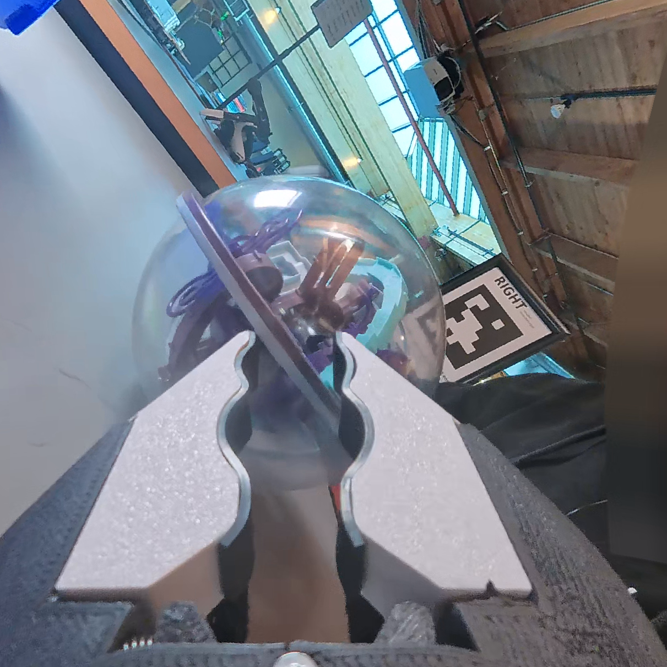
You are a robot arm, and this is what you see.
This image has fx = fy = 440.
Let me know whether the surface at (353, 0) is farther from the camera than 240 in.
no
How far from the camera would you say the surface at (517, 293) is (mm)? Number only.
994
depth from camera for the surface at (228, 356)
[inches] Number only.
4.5
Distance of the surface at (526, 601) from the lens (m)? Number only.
0.062
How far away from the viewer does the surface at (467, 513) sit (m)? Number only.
0.074
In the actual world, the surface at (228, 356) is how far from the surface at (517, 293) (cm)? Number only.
97.3
